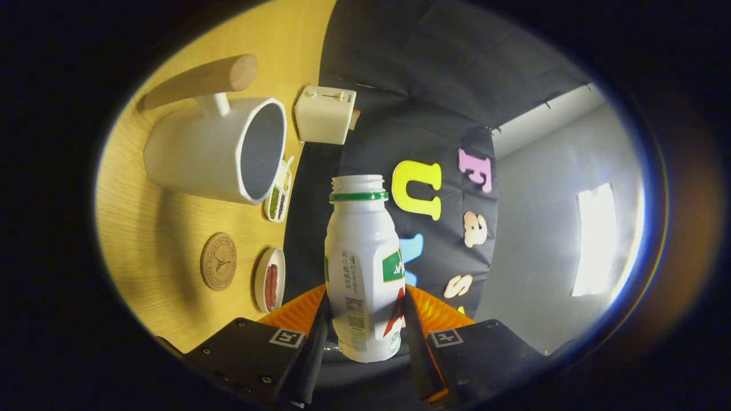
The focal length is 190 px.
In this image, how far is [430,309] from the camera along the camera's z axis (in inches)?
3.82

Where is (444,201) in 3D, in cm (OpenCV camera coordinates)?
(37.8, -6.8, 88.2)

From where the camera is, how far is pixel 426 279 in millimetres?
837

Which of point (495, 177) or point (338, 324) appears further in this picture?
point (495, 177)

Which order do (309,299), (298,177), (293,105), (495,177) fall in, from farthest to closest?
(495,177) → (298,177) → (293,105) → (309,299)

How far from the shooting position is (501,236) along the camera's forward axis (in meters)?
1.011

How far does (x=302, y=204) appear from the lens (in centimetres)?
73.8

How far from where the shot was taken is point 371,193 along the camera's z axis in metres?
0.103

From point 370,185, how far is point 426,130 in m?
0.977

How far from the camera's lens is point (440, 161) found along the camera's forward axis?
0.893m

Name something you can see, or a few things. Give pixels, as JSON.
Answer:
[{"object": "table", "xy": [143, 245]}]

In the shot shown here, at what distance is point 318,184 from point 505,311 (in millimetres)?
1706

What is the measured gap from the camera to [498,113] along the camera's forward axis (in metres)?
0.811

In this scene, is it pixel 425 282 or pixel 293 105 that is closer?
pixel 293 105

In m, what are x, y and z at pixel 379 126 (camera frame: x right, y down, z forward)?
(0.052, -0.487, 0.828)

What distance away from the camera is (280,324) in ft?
0.253

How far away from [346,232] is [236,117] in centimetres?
10.8

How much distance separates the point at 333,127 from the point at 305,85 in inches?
7.70
